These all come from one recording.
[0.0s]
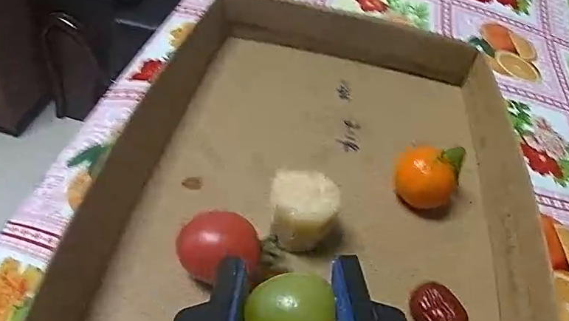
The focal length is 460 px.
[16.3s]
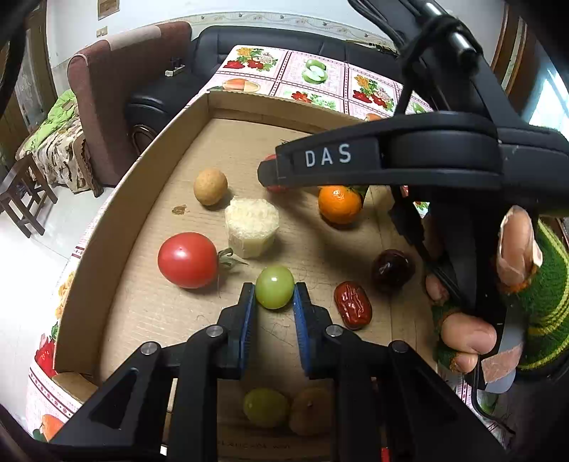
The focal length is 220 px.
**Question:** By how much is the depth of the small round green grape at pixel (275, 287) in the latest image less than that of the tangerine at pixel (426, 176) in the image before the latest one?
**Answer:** 4.5 inches

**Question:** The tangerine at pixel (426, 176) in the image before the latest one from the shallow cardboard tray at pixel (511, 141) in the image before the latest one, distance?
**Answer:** 2.7 inches

